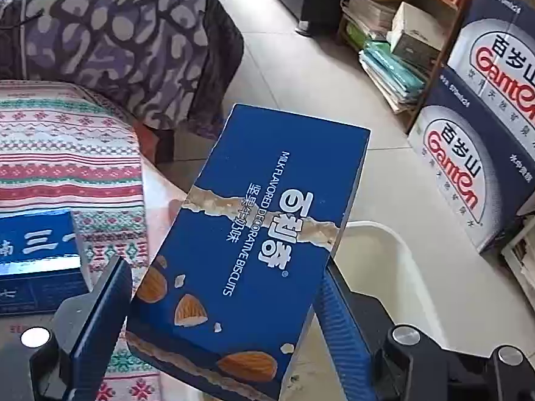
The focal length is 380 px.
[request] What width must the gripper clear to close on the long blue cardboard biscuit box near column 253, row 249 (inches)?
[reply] 2.0
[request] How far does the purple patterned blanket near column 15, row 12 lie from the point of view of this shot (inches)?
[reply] 17.8
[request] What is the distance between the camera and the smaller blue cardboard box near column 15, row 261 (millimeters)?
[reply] 240
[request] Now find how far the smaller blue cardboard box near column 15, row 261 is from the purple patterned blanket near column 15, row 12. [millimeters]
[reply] 394
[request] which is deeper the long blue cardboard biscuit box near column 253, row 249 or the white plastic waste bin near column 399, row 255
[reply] white plastic waste bin
